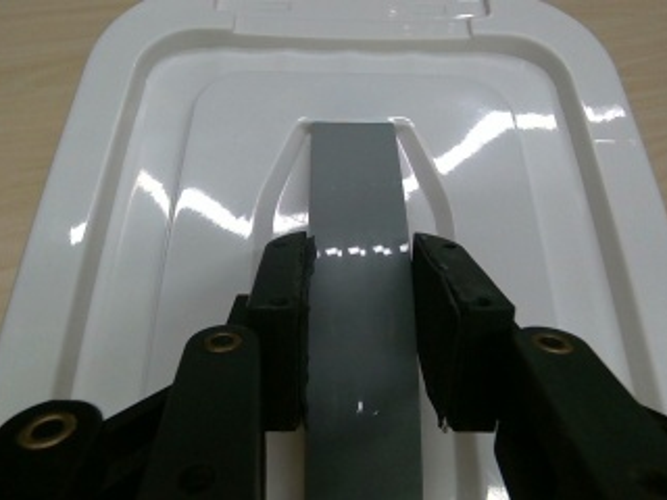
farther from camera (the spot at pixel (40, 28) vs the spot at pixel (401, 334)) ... The spot at pixel (40, 28).
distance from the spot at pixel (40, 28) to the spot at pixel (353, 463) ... 12.9 inches.
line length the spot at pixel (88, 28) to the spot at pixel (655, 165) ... 14.1 inches.
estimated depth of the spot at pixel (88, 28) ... 11.2 inches.
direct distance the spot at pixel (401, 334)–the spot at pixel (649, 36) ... 13.8 inches.
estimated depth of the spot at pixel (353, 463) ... 3.5 inches.
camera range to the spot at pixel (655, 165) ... 10.5 inches.
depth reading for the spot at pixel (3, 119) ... 9.7 inches.
